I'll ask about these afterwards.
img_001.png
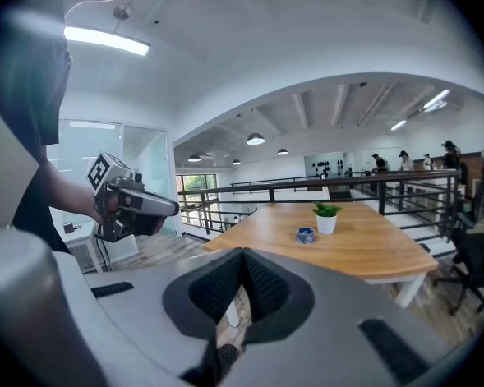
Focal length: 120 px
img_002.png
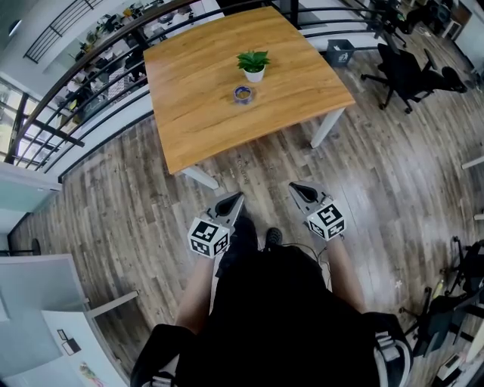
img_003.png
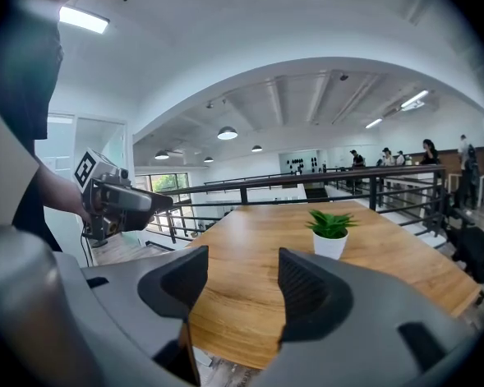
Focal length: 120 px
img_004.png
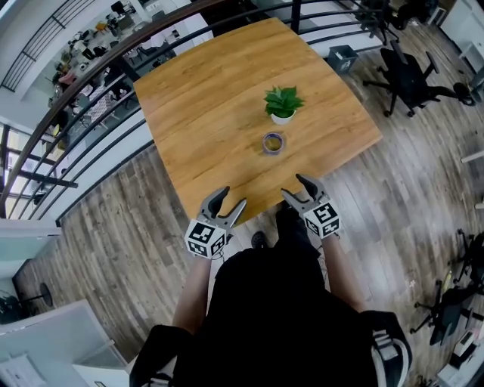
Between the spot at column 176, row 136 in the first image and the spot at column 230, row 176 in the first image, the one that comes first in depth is the spot at column 176, row 136 in the first image.
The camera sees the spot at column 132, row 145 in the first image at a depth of 225 cm.
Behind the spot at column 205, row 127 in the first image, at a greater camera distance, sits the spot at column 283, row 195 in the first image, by 374 cm.
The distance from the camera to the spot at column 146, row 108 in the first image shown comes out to 189 cm.
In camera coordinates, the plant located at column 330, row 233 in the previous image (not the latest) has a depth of 31 cm.
